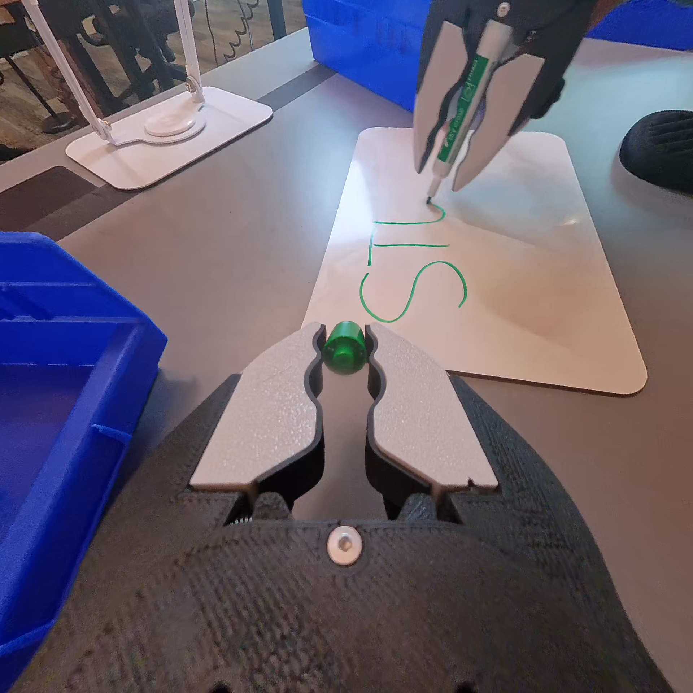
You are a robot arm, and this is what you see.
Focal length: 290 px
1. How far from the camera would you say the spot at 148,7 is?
1.204 m
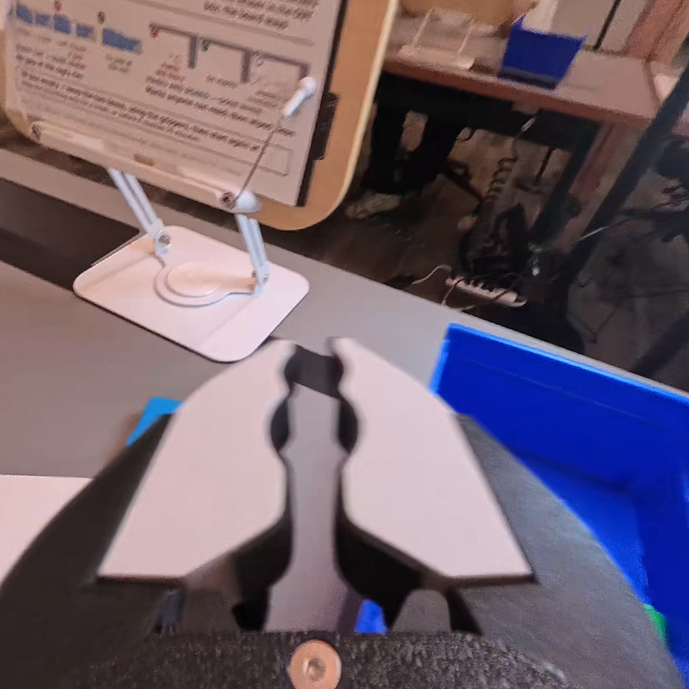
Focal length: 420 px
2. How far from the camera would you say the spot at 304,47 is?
0.279 m
